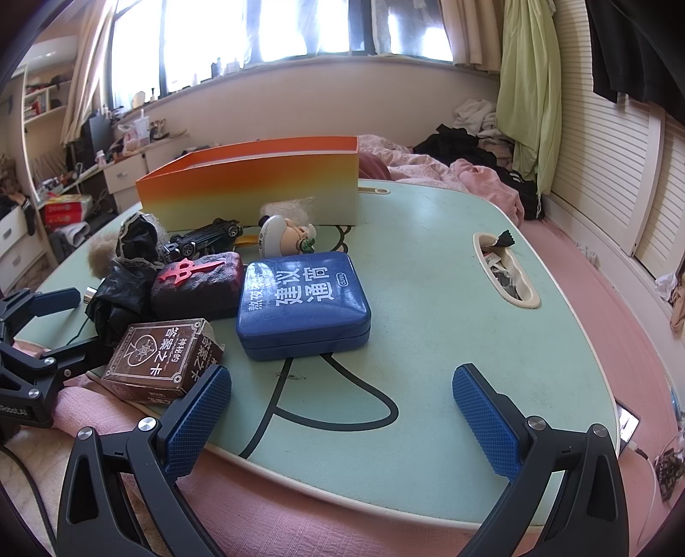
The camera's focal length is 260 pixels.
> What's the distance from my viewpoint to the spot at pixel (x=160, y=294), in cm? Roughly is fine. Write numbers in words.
thirteen centimetres
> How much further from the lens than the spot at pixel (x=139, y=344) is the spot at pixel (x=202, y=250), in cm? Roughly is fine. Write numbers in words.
eight centimetres
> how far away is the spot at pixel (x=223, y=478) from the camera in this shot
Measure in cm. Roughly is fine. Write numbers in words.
eight centimetres
